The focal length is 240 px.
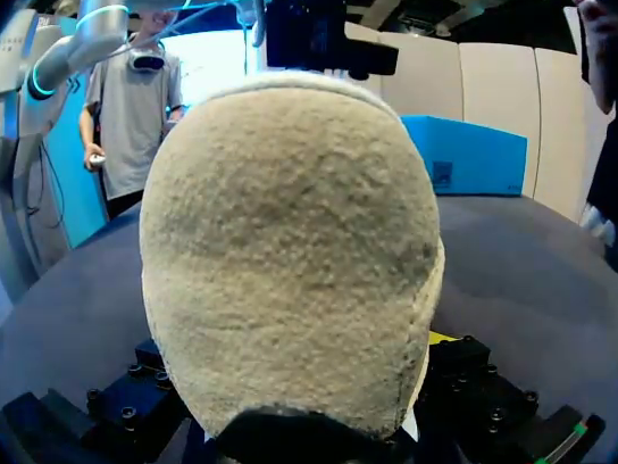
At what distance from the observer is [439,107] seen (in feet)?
5.831

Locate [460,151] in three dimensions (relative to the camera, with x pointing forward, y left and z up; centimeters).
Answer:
(35.3, -27.3, 14.8)

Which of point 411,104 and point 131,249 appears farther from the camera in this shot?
point 411,104

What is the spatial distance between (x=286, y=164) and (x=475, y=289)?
18.4 centimetres

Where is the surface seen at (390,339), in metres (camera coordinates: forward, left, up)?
(0.049, -0.019, -0.025)

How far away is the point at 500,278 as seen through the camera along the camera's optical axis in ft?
0.526

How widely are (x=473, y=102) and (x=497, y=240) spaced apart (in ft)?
7.444

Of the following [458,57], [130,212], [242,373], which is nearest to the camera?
[242,373]

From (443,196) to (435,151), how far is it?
0.082 meters

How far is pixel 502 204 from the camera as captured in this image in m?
0.339

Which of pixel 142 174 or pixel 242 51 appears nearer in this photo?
pixel 142 174

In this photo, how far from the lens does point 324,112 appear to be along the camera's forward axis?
47mm

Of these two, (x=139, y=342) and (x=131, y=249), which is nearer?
(x=139, y=342)

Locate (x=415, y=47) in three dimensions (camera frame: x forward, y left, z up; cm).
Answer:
(155.8, -96.6, 172.3)

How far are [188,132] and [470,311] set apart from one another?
0.184 metres

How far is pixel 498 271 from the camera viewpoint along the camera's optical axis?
17.0 centimetres

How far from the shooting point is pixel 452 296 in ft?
0.498

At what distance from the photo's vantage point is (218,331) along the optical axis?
1.81 inches

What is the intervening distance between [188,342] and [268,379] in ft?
0.069

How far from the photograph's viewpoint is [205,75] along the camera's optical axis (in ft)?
5.555

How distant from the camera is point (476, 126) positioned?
1.088ft

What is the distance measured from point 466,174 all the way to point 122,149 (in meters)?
1.058

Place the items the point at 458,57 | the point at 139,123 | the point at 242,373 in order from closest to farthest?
1. the point at 242,373
2. the point at 139,123
3. the point at 458,57
